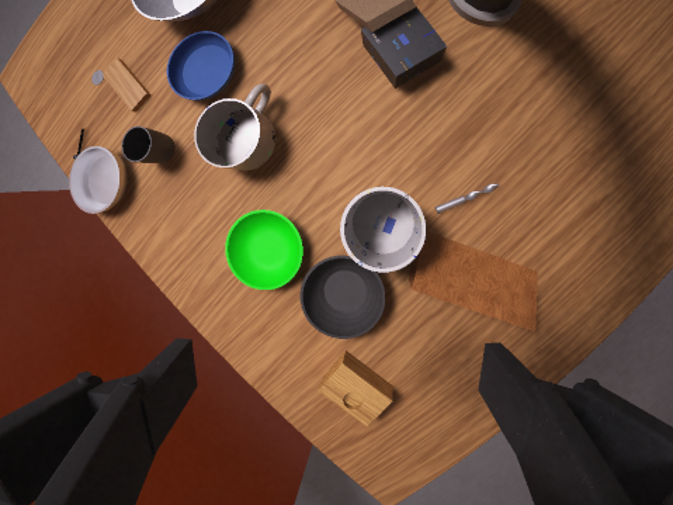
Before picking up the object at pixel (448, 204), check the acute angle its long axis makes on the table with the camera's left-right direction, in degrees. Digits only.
24

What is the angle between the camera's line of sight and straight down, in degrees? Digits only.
10

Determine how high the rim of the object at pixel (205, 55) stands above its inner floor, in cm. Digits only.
2

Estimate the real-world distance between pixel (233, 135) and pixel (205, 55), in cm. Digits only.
11

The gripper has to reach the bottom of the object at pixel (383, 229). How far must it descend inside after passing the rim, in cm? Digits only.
9

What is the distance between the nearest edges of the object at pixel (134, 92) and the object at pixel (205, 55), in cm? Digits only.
4

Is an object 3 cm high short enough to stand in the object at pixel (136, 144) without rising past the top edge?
yes

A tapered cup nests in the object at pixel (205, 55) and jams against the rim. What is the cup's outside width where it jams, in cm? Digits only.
8

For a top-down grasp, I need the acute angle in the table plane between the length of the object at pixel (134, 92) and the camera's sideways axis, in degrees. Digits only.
49

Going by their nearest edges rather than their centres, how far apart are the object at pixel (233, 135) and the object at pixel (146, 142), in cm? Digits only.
6

